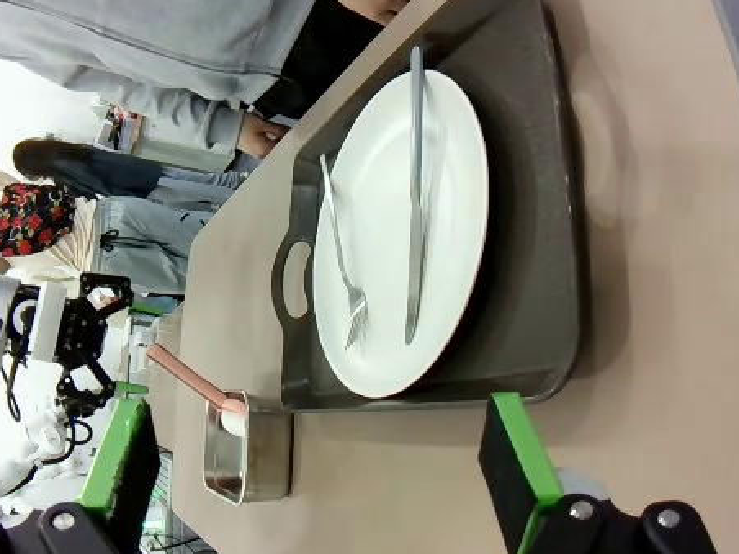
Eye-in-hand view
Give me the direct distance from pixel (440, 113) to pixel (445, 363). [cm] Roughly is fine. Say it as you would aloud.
Eighteen centimetres.
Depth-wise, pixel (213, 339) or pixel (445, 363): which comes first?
Pixel (445, 363).
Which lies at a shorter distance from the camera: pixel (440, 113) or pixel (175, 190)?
Pixel (440, 113).
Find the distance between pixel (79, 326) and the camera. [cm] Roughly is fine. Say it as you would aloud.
Fifty-nine centimetres.
